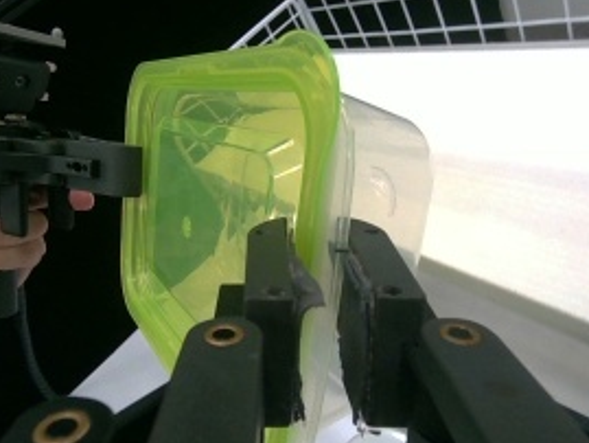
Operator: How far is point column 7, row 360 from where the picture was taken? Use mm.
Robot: 1168
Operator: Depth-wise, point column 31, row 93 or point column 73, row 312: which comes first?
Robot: point column 31, row 93
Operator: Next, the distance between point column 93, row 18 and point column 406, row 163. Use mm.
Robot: 1102
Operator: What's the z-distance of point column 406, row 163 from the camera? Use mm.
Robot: 143
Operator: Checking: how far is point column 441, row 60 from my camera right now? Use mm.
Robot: 308
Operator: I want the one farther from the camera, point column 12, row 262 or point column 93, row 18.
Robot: point column 93, row 18
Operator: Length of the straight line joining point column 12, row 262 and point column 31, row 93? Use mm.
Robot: 96
